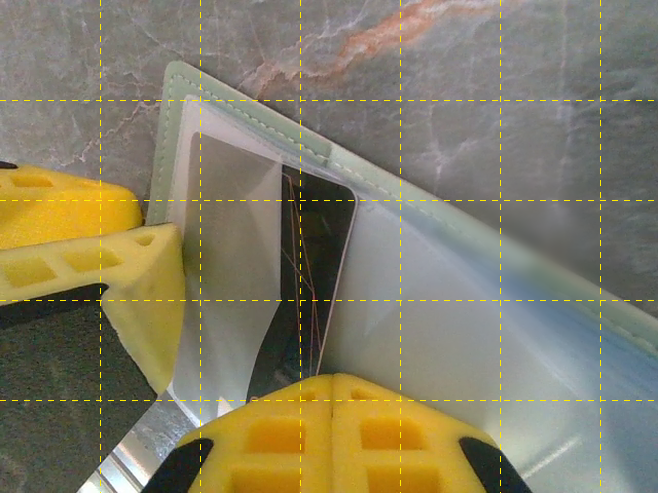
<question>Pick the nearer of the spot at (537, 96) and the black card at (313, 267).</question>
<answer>the spot at (537, 96)</answer>
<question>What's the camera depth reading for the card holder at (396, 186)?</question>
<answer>78 millimetres</answer>
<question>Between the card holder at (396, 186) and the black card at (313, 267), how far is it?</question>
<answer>27 millimetres</answer>
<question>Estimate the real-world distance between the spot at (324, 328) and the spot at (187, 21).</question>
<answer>87 millimetres</answer>
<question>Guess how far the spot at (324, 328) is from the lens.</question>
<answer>95 millimetres</answer>
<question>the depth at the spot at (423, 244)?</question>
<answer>77 millimetres</answer>
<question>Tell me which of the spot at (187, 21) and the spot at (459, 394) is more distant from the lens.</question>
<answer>the spot at (187, 21)</answer>
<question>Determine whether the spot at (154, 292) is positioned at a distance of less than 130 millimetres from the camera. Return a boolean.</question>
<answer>true</answer>
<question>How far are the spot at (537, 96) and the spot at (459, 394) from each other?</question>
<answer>57 millimetres</answer>
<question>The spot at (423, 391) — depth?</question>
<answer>85 millimetres</answer>
